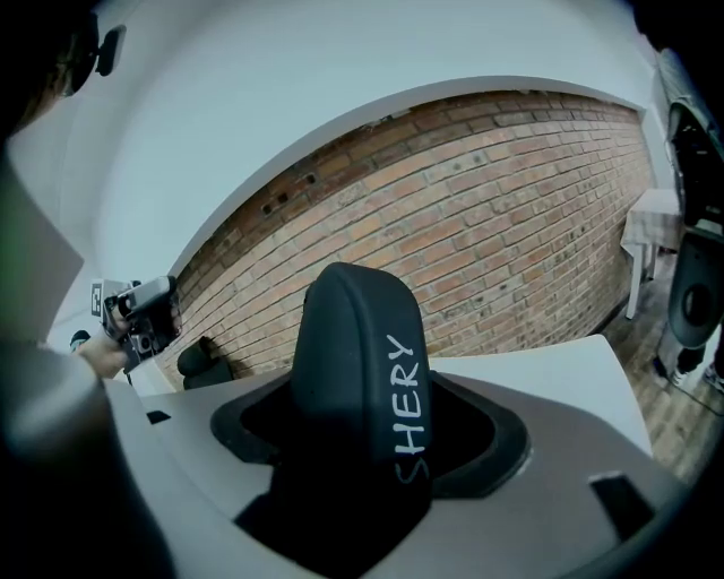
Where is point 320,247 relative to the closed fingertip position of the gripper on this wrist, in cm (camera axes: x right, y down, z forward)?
(-13.4, -20.2, 46.4)

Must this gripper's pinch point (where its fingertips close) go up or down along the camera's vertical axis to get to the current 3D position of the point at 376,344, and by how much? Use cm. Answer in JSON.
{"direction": "up", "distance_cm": 2.6}

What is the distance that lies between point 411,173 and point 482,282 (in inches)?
17.61

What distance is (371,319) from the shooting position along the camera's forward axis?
9.0 cm

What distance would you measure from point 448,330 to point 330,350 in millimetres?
651

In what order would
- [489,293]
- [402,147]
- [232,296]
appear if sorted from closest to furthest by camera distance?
[402,147], [489,293], [232,296]

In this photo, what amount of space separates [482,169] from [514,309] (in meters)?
0.545

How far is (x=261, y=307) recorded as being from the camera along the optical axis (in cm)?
67.0

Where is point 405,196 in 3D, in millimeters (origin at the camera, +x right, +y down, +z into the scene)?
(138, -298, 494)

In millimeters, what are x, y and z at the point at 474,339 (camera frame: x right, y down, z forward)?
(463, 204, 617)

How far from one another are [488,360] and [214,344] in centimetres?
124.9

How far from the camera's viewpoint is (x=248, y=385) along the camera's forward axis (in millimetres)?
76

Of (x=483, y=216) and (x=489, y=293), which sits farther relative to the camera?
(x=489, y=293)

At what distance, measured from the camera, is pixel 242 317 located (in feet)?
2.301

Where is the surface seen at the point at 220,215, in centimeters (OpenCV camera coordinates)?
(-48.8, -25.8, 46.4)

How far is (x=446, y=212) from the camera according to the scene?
49.4 centimetres

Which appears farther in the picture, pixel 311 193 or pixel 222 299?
pixel 222 299

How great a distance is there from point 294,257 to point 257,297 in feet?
0.850

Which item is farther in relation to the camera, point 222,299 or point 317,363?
point 222,299

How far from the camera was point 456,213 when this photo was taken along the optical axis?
491 millimetres

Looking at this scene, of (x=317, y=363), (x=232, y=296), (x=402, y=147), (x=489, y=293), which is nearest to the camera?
(x=317, y=363)

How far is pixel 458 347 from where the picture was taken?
2.081ft

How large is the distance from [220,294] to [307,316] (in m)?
0.863

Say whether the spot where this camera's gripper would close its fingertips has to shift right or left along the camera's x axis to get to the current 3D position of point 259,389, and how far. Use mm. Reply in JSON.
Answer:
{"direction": "left", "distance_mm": 46}

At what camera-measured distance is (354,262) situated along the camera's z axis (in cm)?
57.6

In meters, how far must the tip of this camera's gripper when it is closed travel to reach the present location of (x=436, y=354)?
0.666

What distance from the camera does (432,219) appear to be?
0.506m
